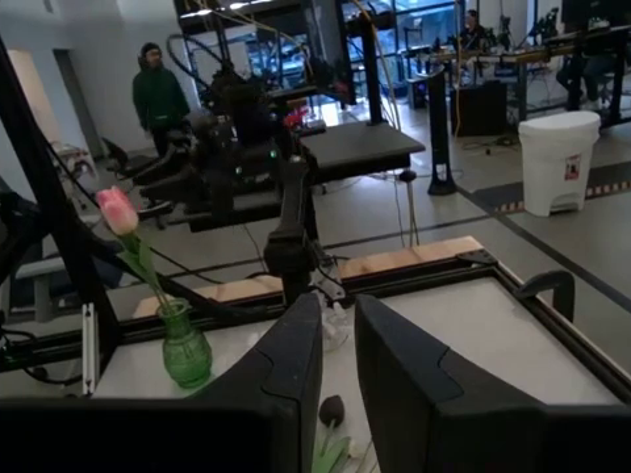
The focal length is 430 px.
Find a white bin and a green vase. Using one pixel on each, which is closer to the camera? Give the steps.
White bin: at (560, 137), depth ≈ 262.7 cm
Green vase: at (186, 348), depth ≈ 63.7 cm
Depths: 63.7 < 262.7
Answer: green vase
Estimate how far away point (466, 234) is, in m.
2.871
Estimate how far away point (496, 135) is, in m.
4.955
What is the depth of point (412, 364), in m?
0.068
